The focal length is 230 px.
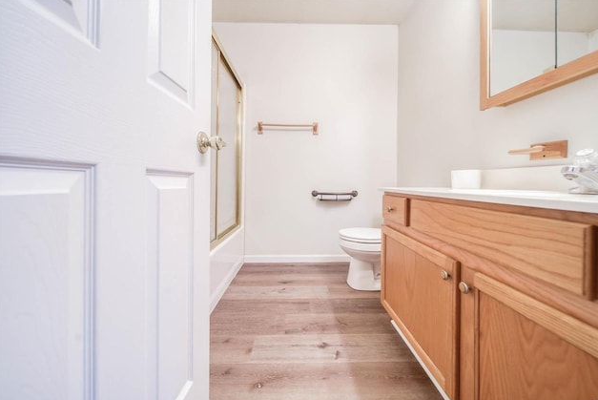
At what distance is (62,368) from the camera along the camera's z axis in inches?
11.4

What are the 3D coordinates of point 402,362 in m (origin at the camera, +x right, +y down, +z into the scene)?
(0.46, 0.72, 1.04)

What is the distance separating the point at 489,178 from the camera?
114 cm

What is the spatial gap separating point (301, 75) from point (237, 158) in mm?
1015

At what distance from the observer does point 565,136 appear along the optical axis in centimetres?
85

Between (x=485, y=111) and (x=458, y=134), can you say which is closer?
(x=485, y=111)

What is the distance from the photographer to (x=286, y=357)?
42.0 inches

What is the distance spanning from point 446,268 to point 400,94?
2.00m

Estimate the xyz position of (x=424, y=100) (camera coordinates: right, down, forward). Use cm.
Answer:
(98, -77, 181)

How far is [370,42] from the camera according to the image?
2.23 metres

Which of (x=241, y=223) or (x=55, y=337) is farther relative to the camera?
(x=241, y=223)

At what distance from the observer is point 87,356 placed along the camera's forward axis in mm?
322

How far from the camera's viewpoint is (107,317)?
0.35 metres

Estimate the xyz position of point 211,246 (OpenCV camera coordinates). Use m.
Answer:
(-0.55, 0.29, 1.47)

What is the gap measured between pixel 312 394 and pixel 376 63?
2.56 metres

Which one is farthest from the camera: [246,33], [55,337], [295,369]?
[246,33]

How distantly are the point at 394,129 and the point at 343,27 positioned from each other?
1.08 metres

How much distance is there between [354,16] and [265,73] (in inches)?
37.2

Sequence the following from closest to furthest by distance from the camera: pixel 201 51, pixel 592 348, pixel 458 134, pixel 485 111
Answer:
pixel 592 348
pixel 201 51
pixel 485 111
pixel 458 134

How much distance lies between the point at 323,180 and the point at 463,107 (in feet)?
4.05

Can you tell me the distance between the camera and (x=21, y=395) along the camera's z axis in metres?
0.25

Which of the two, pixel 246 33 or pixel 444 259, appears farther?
pixel 246 33

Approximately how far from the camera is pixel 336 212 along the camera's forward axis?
2.33 metres
